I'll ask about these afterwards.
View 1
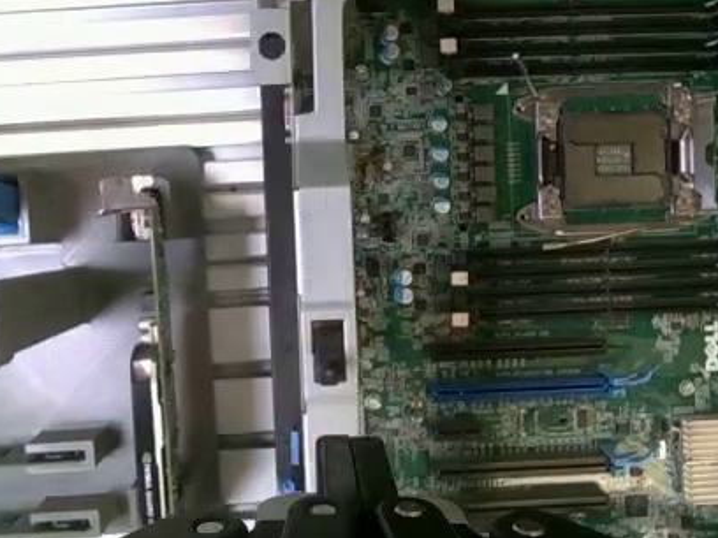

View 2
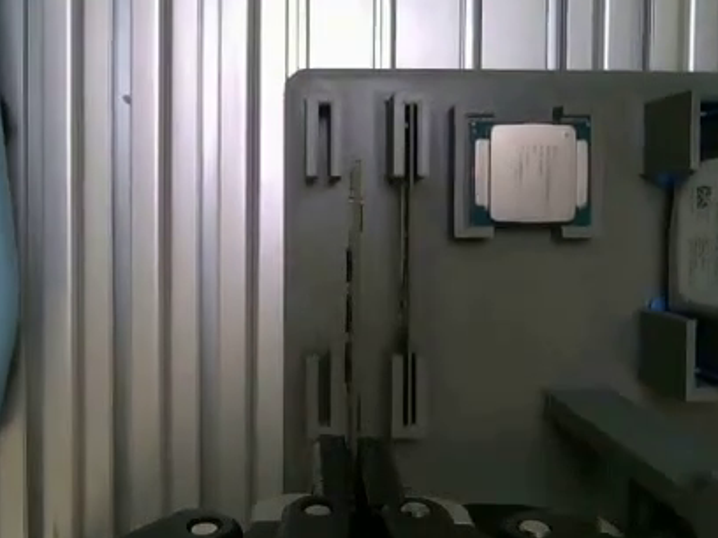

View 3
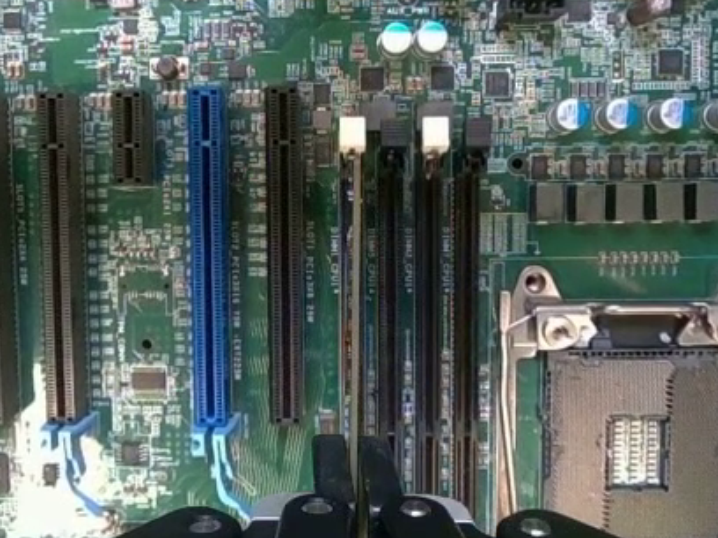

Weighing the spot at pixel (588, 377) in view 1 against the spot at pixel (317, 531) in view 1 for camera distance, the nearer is the spot at pixel (317, 531) in view 1.
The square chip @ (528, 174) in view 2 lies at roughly 30.3 centimeters from the camera.
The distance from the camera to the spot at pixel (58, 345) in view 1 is 35.9 centimeters.
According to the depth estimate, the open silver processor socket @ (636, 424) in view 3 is 19.7 centimeters from the camera.
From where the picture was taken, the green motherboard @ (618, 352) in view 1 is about 37.5 centimeters away.
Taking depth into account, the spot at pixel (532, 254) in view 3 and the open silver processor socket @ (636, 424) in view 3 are 5.5 centimeters apart.
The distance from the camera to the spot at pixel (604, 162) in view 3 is 19.1 centimeters.
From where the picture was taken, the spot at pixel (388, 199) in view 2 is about 31.1 centimeters away.
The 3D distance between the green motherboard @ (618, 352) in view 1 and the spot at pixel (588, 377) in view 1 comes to 2.1 centimeters.
